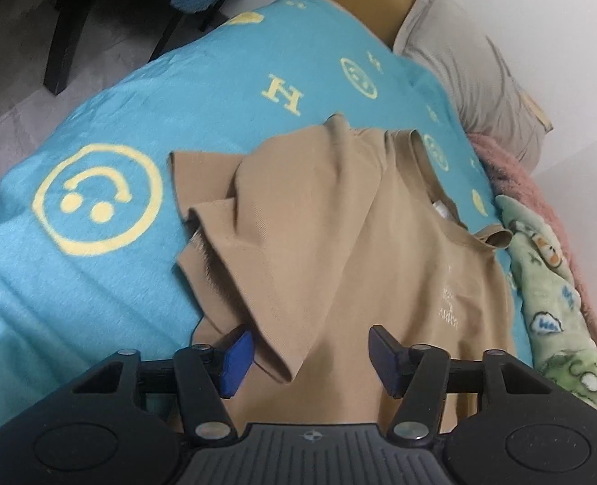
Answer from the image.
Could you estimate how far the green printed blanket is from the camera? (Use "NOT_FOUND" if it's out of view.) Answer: Approx. 21.6in
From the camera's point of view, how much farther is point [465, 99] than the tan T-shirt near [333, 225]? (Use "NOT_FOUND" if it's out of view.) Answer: Approx. 21.2in
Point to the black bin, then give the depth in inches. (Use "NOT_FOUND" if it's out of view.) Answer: NOT_FOUND
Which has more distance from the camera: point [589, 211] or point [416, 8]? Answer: Point [589, 211]
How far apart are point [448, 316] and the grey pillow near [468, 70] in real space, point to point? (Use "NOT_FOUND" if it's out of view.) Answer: Approx. 29.4in
